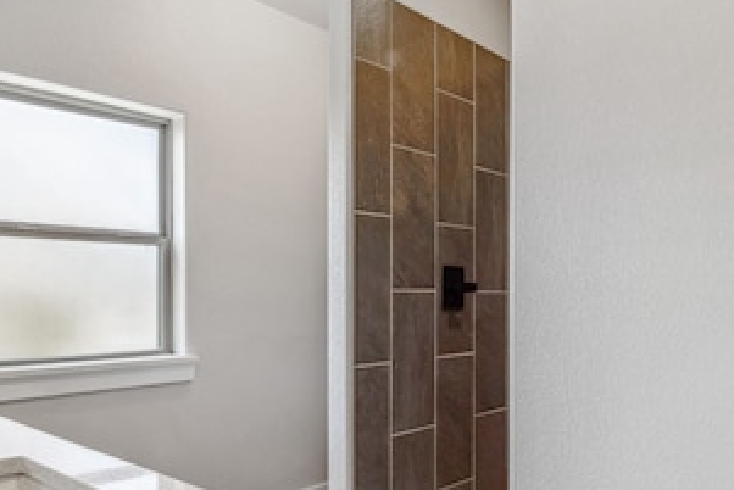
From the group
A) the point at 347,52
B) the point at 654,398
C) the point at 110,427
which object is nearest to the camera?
the point at 654,398

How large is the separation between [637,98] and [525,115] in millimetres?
330

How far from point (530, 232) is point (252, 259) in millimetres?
1916

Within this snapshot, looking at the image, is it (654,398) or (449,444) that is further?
(449,444)

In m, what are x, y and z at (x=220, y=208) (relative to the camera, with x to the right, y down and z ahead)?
(-0.71, -0.17, 3.46)

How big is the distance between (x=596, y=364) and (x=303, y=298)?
2.23 m

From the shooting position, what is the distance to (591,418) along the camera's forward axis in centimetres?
183

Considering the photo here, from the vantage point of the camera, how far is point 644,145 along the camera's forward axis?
1.78m

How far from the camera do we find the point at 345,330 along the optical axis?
2508 mm

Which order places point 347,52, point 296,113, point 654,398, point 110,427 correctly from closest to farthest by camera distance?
point 654,398 < point 347,52 < point 110,427 < point 296,113

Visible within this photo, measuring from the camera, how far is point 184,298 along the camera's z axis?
332cm

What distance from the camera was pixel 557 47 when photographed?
1.96 metres

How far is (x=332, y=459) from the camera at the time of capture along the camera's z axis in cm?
256

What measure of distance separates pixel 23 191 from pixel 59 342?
2.12ft

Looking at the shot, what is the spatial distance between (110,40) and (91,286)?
3.51ft

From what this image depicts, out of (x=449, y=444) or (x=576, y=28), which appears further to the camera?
(x=449, y=444)

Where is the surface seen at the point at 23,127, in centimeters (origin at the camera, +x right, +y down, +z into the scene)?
(-140, -47, 296)

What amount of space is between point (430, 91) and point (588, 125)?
3.59ft

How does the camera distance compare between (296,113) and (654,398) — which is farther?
(296,113)

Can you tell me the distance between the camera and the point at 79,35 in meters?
2.99

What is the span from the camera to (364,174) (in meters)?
2.57

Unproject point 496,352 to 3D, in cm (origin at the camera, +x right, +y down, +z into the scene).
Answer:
(62, 52, 321)

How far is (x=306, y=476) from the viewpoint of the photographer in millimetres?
3776
